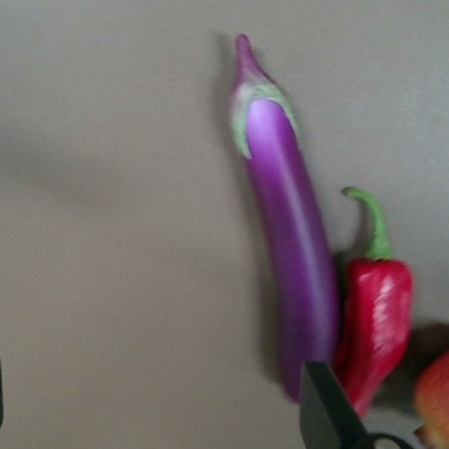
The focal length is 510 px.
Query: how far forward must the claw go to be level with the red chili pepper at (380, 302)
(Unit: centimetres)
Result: 16.2 cm.
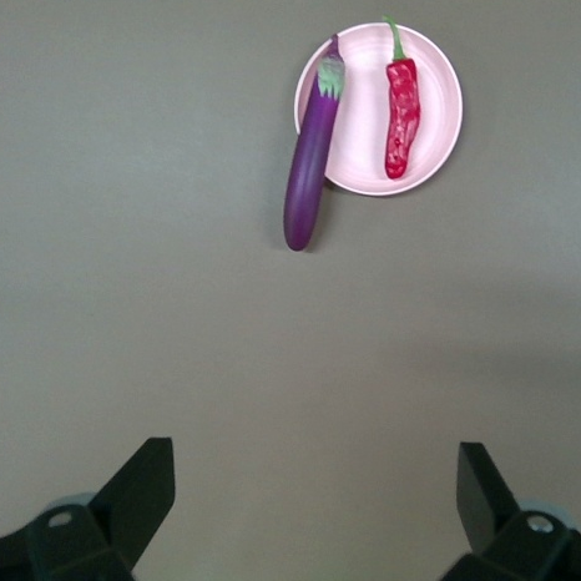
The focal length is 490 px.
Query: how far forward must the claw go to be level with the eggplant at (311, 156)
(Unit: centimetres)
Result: 39.7 cm.
